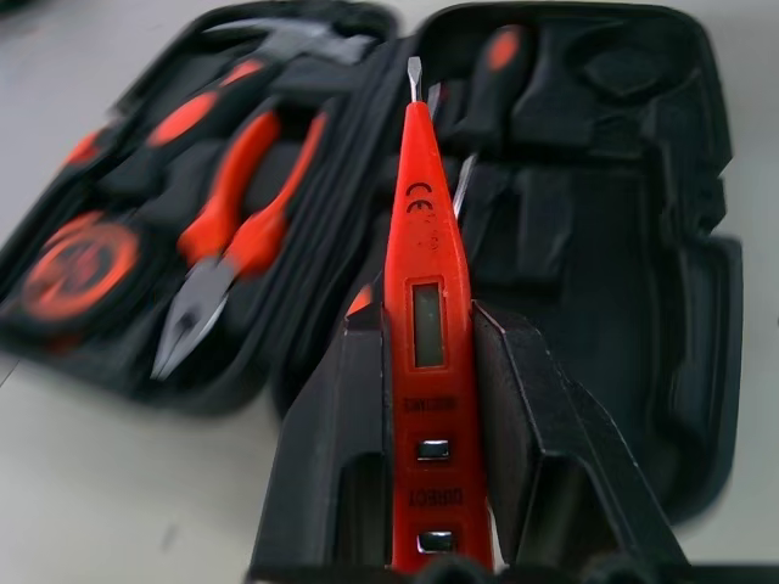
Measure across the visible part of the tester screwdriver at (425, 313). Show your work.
True size: about 1.5 cm
Opposite edges: (388, 315), (470, 312)
Size in the image = sqrt((470 - 388)^2 + (315 - 312)^2) = 82 px
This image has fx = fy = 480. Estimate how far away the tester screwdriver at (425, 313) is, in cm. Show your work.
Distance = focal length * true size / size in the image = 480 * 1.5 / 82 = 8.8 cm
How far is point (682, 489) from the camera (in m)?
0.136
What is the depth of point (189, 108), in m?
0.246
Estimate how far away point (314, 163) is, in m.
0.212
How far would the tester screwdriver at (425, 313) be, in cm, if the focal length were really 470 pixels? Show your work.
Distance = focal length * true size / size in the image = 470 * 1.5 / 82 = 8.6 cm
